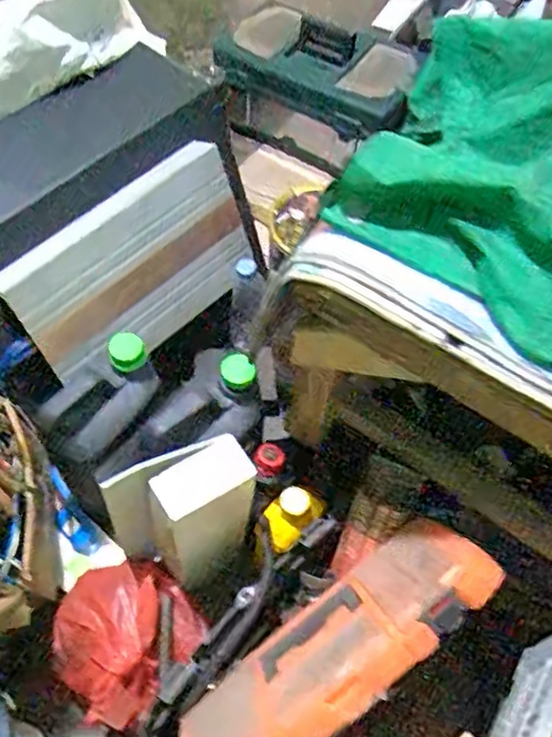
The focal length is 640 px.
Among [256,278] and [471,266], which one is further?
[256,278]

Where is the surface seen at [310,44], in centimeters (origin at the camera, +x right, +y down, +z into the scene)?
(6.2, -67.6, 139.1)

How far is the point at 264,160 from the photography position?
4.953 feet

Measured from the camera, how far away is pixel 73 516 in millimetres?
1000

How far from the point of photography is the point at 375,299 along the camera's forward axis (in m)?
0.553

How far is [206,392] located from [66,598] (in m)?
0.380

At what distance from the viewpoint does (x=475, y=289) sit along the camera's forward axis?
547 millimetres

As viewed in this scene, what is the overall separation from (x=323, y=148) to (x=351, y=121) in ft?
0.323

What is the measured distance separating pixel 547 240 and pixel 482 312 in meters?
0.070

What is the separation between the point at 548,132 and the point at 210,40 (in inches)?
46.95

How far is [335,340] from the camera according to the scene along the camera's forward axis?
628 mm

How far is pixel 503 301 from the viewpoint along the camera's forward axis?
1.753 ft

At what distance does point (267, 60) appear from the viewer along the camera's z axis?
141.7 cm

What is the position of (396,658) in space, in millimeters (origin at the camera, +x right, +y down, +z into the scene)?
(117, 294, 644)

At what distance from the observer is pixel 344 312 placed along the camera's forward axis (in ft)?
1.911

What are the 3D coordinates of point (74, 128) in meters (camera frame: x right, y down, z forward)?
(-0.335, -0.388, 1.030)

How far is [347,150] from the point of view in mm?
1357

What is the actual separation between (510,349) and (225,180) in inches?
25.76

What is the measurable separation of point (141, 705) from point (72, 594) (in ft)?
0.601
